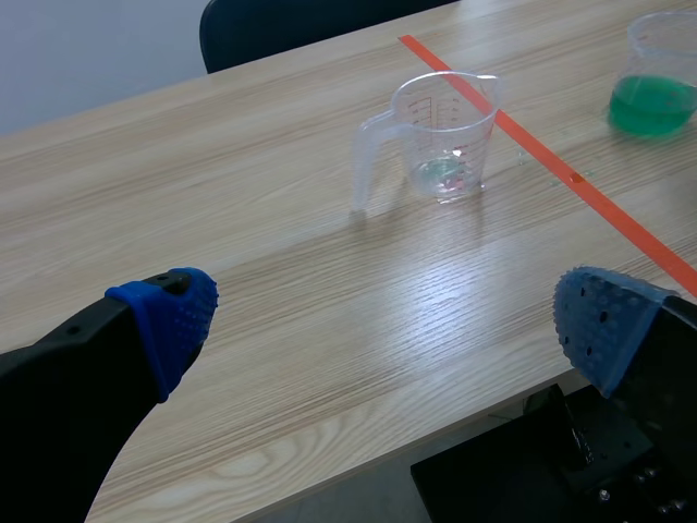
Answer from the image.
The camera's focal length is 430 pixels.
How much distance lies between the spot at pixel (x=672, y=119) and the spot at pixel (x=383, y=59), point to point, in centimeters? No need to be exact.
36 centimeters
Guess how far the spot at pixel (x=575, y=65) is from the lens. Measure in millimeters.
532 millimeters
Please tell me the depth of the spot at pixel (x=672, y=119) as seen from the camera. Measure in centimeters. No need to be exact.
41 centimeters
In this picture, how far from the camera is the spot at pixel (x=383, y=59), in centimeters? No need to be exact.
60 centimeters
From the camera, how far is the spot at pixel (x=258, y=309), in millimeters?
354 millimeters
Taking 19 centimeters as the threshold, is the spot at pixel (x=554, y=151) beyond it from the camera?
yes
